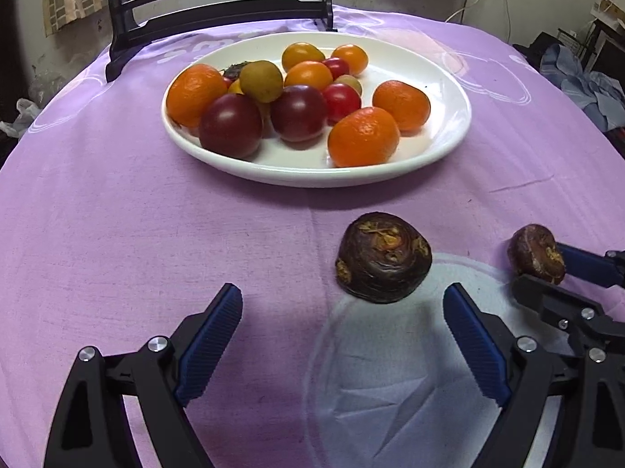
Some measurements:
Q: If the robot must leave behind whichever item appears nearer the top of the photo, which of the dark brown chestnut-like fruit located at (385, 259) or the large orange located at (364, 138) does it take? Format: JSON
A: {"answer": "the dark brown chestnut-like fruit"}
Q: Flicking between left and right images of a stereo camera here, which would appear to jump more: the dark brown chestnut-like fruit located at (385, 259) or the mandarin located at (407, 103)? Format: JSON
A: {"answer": "the dark brown chestnut-like fruit"}
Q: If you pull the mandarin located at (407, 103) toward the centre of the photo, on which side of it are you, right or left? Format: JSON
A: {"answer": "left"}
